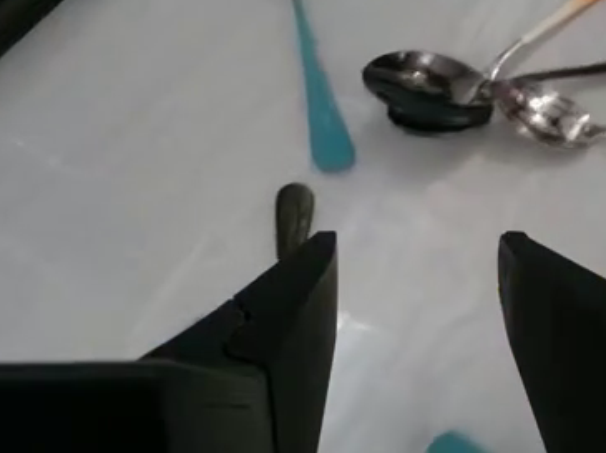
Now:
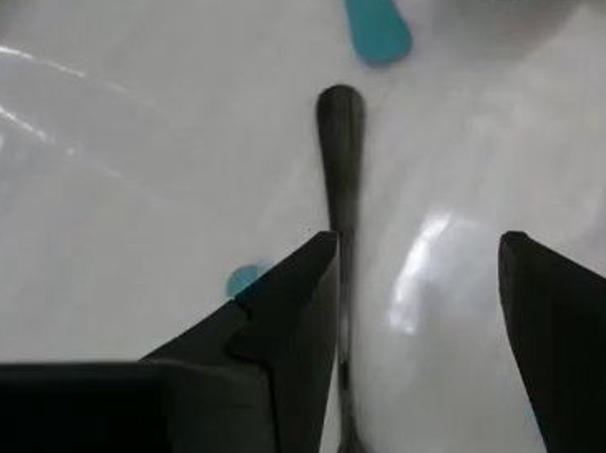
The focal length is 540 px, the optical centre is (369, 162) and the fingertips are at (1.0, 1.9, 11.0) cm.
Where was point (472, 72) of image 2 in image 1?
[395, 189]
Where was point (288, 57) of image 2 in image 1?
[257, 156]
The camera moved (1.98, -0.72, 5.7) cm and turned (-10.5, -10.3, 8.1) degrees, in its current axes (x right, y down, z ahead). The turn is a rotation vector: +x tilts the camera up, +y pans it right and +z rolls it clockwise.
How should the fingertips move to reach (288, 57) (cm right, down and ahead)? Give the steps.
Same point in image 1: (257, 156)
Lens distortion: small
Corrected for the turn = (257, 156) rotated by (10.5, 10.3, -8.1) degrees = (348, 66)
Shift in x = 348 - 288 = 60 px
Pixels from centre = 348 - 369 = -21 px
Depth = (focal length * move right - pixels from centre * move ahead) / shift = (540 * 1.98 - (-21) * 5.7) / 60 = (1069.2 - (-119.7)) / 60 = 1188.9 / 60 = 19.8 cm
Right of the camera = (x - centre x) * depth / focal length = (288 - 369) * 19.8 / 540 = -3.0 cm
Down from the camera = (y - centre y) * depth / focal length = (57 - 162) * 19.8 / 540 = -3.9 cm
Offset = (right, down, depth) - fingertips = (-3.0, -3.9, 19.8) - (1.0, 1.9, 11.0) = (-4.0, -5.8, 8.8) cm
Between the fingers? no
